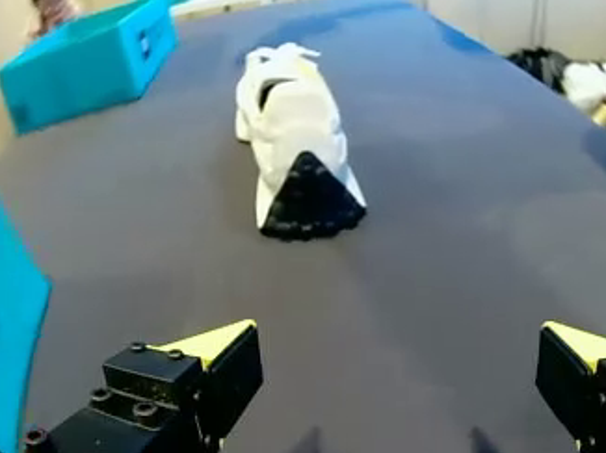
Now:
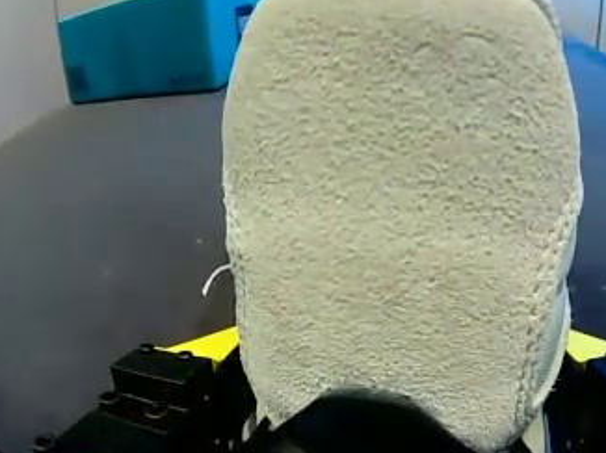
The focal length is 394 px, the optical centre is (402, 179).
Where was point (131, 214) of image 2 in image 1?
[144, 180]
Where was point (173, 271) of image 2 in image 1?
[190, 192]
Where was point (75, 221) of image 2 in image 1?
[108, 196]
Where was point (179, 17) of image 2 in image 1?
[102, 51]
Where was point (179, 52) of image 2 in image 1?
[106, 78]
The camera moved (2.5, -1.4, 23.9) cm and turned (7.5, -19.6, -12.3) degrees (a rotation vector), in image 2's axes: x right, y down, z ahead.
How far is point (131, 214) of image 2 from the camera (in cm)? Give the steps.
Match in image 1: (144, 180)
Lens distortion: too large to triangulate
Depth ≈ 20.4 cm
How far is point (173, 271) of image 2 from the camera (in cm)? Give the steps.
Match in image 1: (190, 192)
Lens distortion: too large to triangulate
Depth ≈ 16.4 cm
